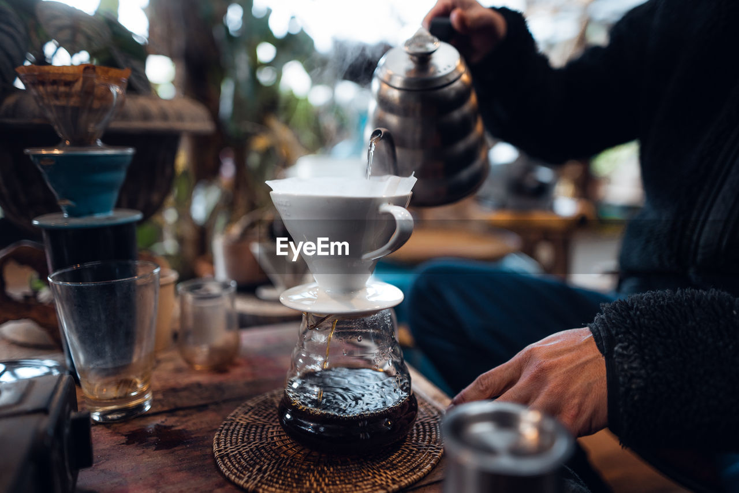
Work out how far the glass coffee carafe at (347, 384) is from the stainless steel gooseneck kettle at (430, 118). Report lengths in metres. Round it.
~0.28 metres
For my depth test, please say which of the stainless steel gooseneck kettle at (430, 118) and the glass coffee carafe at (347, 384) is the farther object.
the stainless steel gooseneck kettle
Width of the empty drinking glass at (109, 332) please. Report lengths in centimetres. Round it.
~7 centimetres
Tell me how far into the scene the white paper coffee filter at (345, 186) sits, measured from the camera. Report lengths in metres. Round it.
~0.43 metres
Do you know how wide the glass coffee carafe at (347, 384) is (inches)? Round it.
~4 inches
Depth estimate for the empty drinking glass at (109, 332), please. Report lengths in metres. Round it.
~0.46 metres
